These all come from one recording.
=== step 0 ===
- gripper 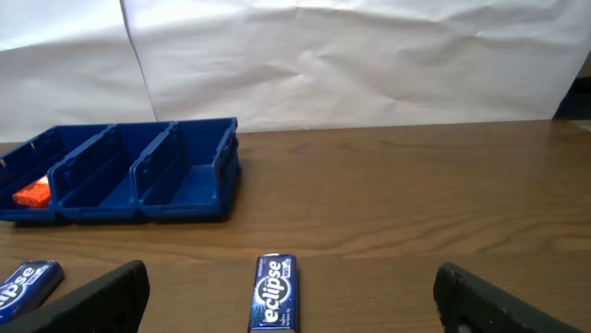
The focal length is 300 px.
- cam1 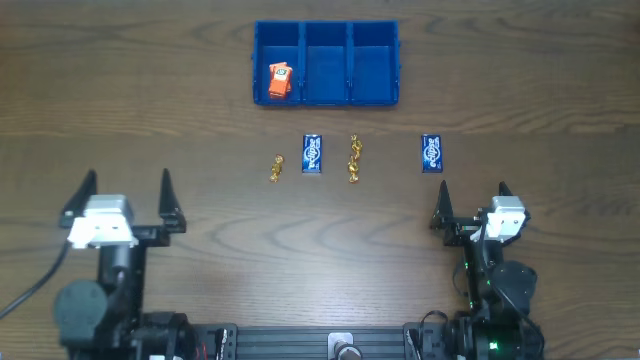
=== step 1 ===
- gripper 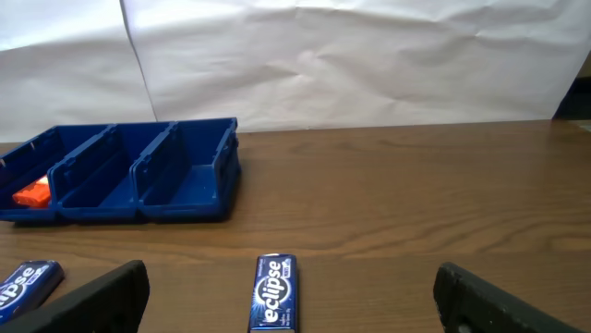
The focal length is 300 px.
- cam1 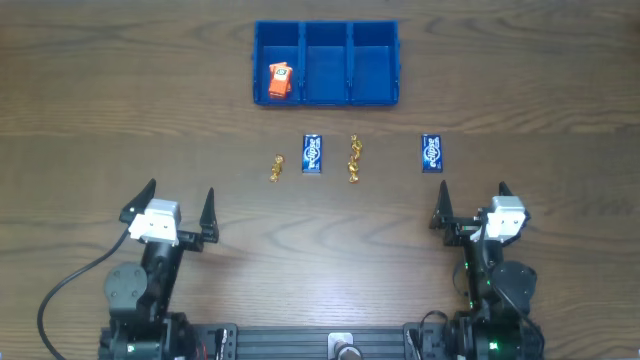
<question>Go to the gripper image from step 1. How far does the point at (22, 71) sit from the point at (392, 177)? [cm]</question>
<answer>69.0cm</answer>
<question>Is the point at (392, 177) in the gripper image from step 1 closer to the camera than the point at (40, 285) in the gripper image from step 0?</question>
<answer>No</answer>
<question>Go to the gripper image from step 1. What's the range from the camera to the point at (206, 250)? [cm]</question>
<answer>34.2cm</answer>
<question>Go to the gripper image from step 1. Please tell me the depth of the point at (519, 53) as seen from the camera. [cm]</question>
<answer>52.9cm</answer>
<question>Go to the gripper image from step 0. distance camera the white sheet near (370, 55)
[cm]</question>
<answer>52.6cm</answer>
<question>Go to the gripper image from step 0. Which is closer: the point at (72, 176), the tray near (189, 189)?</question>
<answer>The point at (72, 176)</answer>
